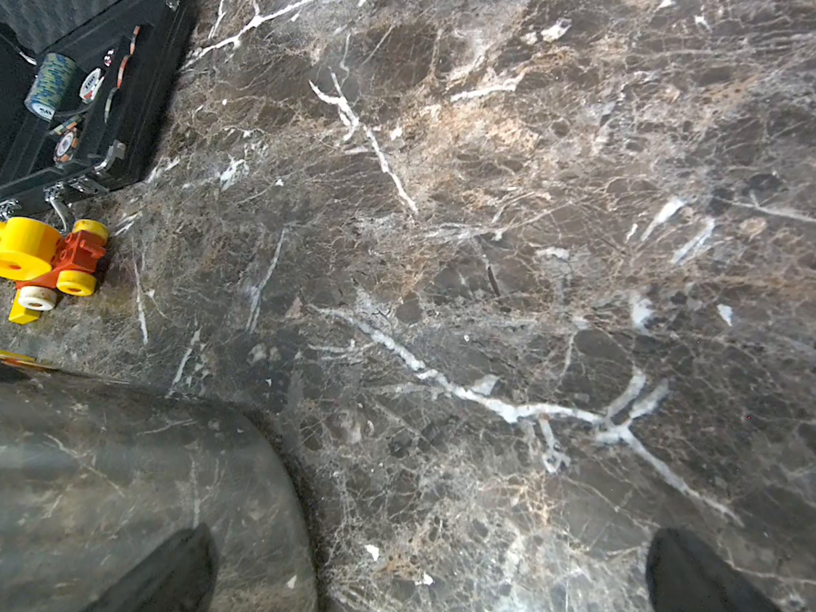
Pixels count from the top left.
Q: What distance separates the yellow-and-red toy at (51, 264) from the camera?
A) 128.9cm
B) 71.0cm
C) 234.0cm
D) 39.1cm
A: D
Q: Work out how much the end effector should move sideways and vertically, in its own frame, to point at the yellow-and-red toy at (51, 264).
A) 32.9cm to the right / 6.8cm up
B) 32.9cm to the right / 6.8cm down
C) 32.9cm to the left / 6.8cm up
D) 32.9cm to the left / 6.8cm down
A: D
